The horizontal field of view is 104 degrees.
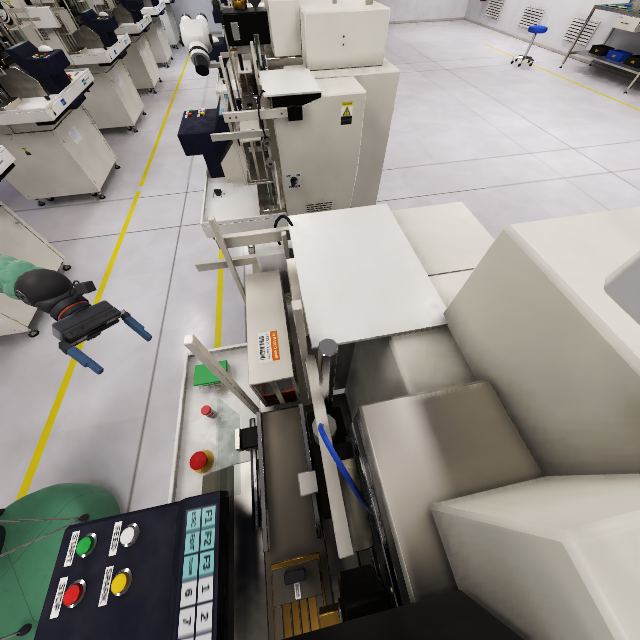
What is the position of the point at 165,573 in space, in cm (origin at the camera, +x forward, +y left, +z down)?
(36.1, 22.3, 36.7)

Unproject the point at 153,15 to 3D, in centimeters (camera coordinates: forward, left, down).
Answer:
(474.4, 316.5, -578.7)

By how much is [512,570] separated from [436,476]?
0.10 meters

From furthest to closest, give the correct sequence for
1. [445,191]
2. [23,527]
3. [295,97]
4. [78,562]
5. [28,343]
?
[445,191], [28,343], [23,527], [295,97], [78,562]

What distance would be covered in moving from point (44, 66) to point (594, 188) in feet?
17.29

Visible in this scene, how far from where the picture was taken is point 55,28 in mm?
2690

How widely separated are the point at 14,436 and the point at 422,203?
11.710 feet

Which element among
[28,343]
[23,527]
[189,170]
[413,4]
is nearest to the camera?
[23,527]

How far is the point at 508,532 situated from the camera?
0.389ft

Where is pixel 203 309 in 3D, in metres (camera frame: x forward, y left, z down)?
(1.889, 0.882, -0.079)

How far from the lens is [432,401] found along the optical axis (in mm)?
254

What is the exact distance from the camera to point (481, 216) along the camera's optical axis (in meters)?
2.46

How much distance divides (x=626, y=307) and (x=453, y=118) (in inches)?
202.30

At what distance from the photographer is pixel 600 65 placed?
16.403 feet

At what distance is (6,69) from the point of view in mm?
1960

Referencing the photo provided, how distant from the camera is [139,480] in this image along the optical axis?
4.254ft

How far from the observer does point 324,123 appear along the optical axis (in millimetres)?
896

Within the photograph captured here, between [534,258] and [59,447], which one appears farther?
[59,447]

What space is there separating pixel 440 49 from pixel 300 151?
828.2 centimetres

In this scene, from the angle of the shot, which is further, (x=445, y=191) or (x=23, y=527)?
(x=445, y=191)

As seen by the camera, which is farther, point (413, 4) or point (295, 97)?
point (413, 4)

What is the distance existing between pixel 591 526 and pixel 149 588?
52.5 centimetres

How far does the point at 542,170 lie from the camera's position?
114.89 inches
